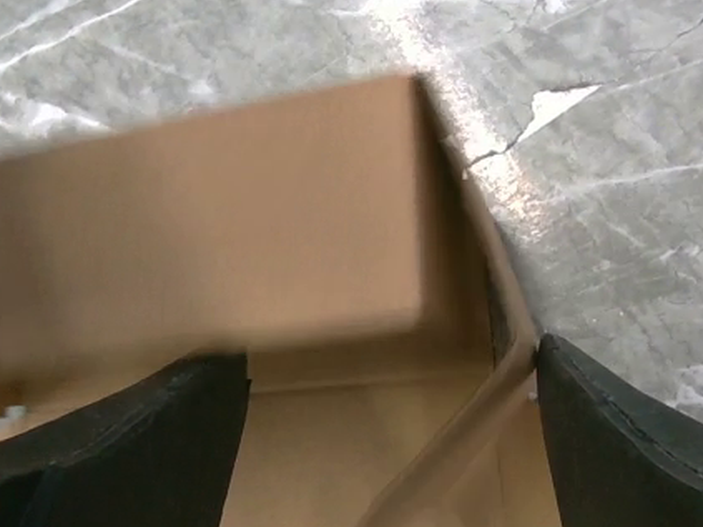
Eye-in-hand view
Give me the side offset to the cardboard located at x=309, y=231, measured from the fingertips. Use cm. 1.3 cm left.
